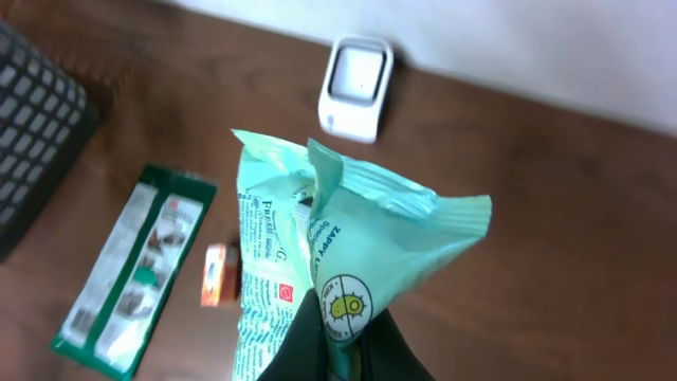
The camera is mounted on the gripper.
The z-distance from the camera to the point at <579, 74> is 0.430 m.
Between the packet at <339, 238> and the point at <96, 289>, the nearer to the camera turns out to be the packet at <339, 238>.
In the comparison between the point at <360, 146> and the point at <196, 49>, the closer to the camera is the point at <360, 146>.
Straight-line distance, the packet at <339, 238> to the point at <579, 74>: 0.490 m.
Along the camera's viewing axis, the point at <392, 49> is 0.530 m out.
The camera sees the point at <534, 206> at a depth of 0.467 m.
